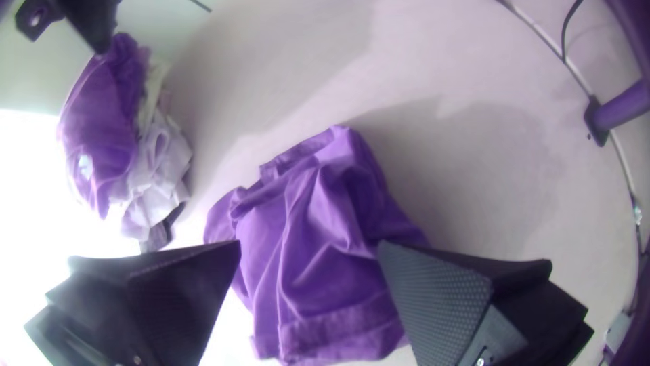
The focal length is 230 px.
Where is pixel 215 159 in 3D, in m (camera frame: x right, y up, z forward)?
(-0.132, 0.039, 0.311)

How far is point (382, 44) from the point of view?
0.211 metres

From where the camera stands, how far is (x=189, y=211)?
13.29 inches

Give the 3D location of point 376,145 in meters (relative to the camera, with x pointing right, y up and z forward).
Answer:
(0.065, 0.040, 0.216)

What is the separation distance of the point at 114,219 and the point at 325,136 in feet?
1.184

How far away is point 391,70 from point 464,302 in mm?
225

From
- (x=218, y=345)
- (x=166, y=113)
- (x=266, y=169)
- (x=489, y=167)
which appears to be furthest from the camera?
(x=166, y=113)

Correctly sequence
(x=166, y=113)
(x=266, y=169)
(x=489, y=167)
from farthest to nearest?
(x=166, y=113)
(x=266, y=169)
(x=489, y=167)

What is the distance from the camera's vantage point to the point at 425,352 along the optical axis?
61mm

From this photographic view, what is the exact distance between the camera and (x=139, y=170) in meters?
0.267

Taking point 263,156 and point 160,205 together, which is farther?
point 160,205

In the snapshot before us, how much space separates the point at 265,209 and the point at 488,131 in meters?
0.218

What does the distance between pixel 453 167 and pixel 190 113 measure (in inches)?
15.15

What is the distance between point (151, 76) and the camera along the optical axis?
35.7 centimetres

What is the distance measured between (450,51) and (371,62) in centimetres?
8.9

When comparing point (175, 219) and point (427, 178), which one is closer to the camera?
point (427, 178)

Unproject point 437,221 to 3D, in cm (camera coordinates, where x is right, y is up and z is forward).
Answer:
(11.8, -3.1, 18.8)

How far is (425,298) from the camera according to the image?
0.066 m

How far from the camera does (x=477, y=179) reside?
17.2 cm

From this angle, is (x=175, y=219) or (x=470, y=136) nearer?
(x=470, y=136)

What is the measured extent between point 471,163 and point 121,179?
42.1cm

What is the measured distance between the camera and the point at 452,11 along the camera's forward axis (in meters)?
0.171

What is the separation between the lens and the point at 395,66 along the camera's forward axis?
0.206 meters
